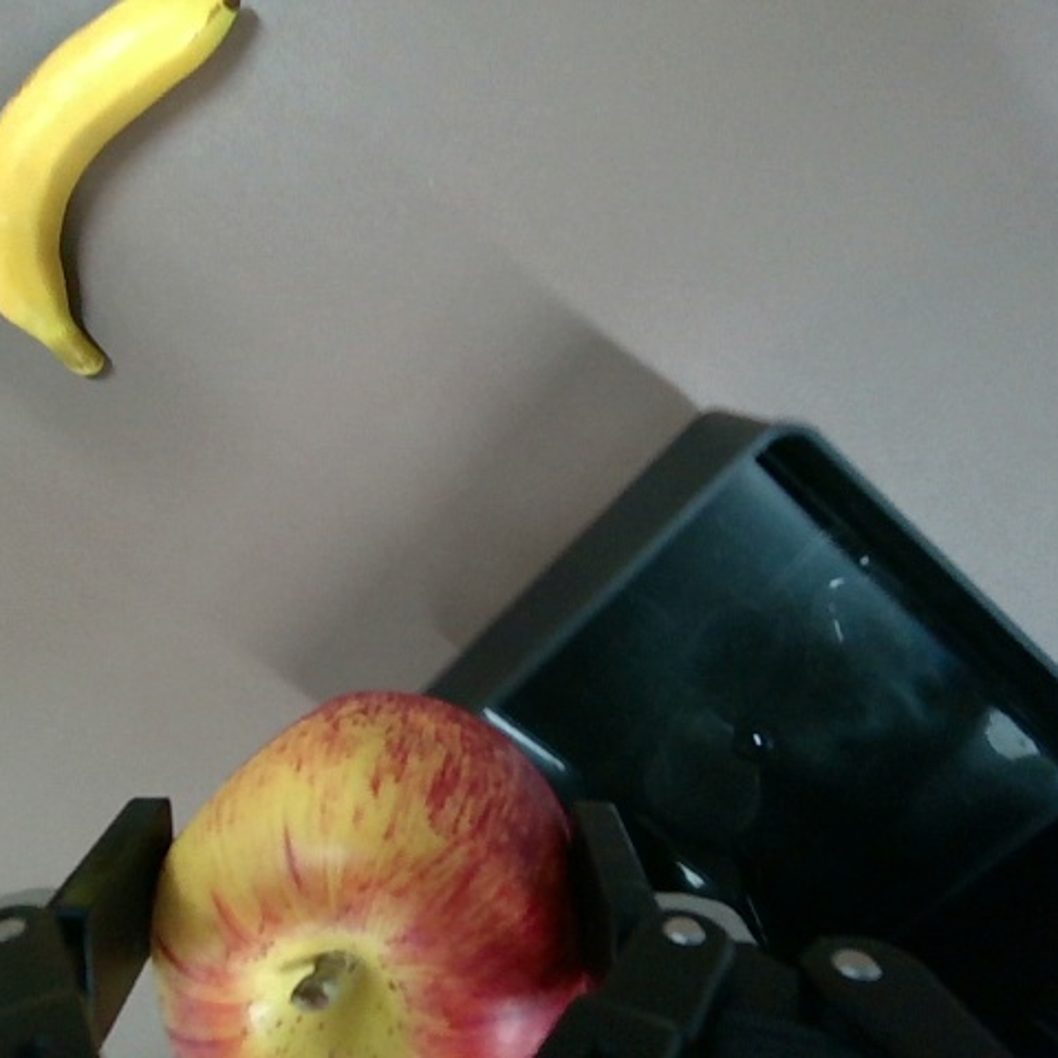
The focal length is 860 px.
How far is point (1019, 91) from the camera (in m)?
0.395
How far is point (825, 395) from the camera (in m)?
0.434
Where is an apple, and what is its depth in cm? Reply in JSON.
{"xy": [364, 898], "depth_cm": 12.3}
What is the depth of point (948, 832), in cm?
47.5
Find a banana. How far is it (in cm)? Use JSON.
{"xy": [124, 60], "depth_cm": 37.4}
